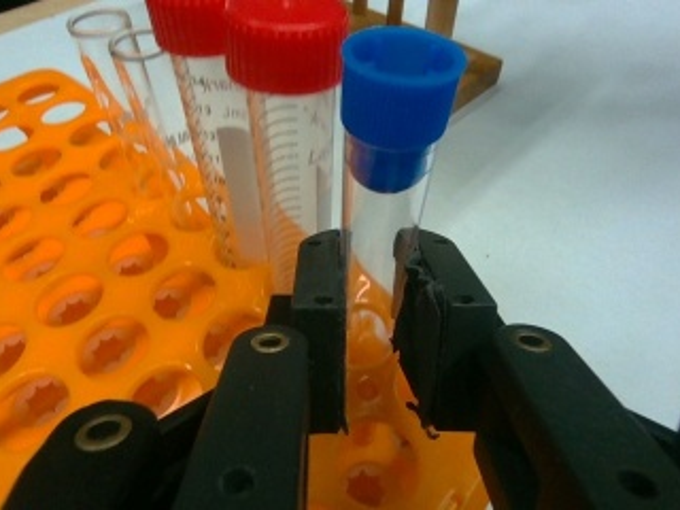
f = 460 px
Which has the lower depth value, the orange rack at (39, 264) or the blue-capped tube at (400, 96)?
The blue-capped tube is closer.

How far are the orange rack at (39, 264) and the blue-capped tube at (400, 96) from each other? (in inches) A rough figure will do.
The distance is about 5 in.

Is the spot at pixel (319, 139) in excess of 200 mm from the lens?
No

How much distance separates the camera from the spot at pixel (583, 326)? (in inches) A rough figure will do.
7 in from the camera.

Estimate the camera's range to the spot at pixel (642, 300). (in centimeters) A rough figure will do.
18 cm, roughly.

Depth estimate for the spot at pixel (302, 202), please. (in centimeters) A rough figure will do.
It's roughly 8 cm from the lens.

